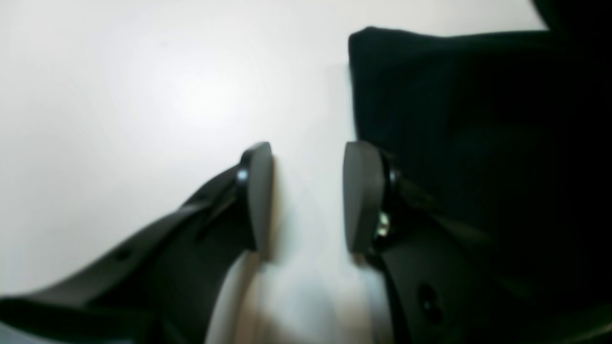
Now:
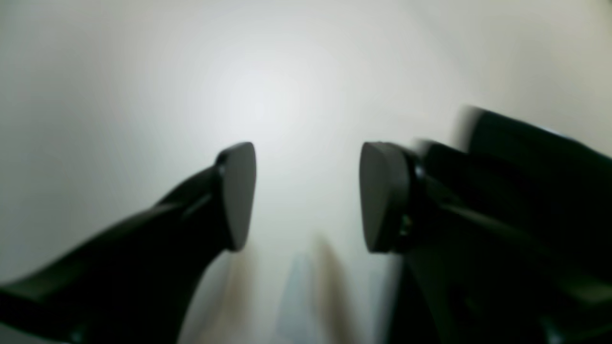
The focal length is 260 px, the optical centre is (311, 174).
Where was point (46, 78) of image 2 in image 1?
out of view
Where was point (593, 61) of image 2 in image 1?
out of view
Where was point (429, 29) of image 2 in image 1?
out of view
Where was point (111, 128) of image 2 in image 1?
out of view
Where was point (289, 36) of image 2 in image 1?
out of view
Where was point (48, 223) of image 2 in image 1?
out of view
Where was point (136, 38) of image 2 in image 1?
out of view
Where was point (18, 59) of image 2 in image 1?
out of view
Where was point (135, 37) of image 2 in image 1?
out of view
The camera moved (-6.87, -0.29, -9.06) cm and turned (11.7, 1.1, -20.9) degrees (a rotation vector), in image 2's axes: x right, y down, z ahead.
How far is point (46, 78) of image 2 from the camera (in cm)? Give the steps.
Same point in image 1: out of view, so can't triangulate
Depth ~ 18.4 cm
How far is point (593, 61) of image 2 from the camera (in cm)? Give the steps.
Same point in image 1: out of view, so can't triangulate
Depth ~ 28.4 cm
